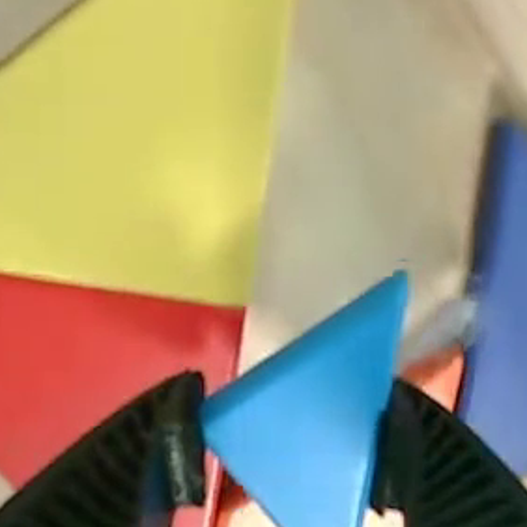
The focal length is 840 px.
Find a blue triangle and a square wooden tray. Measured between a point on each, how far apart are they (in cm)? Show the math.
Blue triangle: at (292, 428), depth ≈ 11.2 cm
Square wooden tray: at (456, 40), depth ≈ 12.8 cm
Offset across the image ≈ 6.1 cm
Depth offset = 12.8 - 11.2 = 1.6 cm
Distance = √(offset across the image² + depth offset²) = √(6.1² + 1.6²) = 6.3 cm
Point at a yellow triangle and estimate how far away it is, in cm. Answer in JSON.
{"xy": [105, 161], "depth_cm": 12.4}
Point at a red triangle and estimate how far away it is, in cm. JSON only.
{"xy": [30, 359], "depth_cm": 13.1}
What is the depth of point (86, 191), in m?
0.125
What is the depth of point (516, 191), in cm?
12.7
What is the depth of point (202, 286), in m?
0.128
